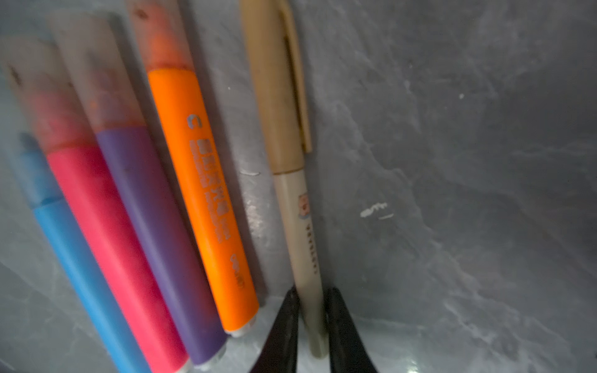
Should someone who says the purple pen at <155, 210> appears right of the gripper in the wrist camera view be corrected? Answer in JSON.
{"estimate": "yes"}
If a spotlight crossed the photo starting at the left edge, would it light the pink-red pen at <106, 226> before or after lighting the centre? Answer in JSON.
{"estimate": "before"}
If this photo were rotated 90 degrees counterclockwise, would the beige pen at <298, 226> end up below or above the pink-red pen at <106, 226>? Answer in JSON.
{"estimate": "above"}
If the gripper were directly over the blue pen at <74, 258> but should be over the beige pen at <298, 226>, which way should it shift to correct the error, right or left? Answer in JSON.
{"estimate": "right"}
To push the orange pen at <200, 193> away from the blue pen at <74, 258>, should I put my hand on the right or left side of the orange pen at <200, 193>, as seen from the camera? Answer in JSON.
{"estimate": "left"}
